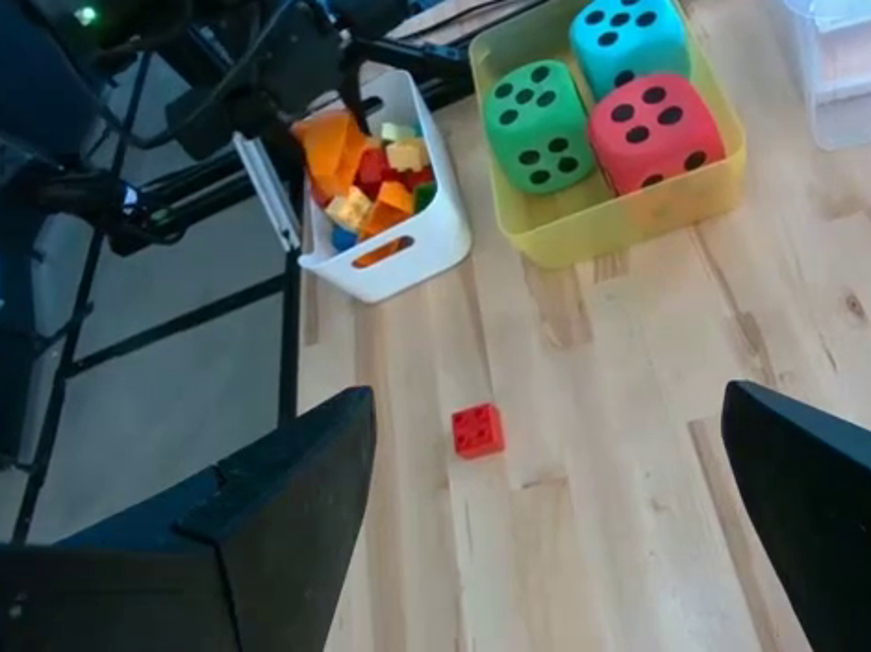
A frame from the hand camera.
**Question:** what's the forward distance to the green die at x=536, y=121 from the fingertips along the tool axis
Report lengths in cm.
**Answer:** 40.3 centimetres

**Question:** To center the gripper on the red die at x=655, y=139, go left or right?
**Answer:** right

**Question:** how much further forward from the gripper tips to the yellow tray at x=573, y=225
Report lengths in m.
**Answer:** 0.355 metres

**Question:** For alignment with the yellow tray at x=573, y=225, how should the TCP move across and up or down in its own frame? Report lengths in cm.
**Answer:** 3.9 centimetres right; 4.0 centimetres down

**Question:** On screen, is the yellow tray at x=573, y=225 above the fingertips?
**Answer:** yes

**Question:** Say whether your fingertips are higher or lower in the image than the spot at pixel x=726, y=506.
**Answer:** higher

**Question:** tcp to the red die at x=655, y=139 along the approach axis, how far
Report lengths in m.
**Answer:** 0.339 metres

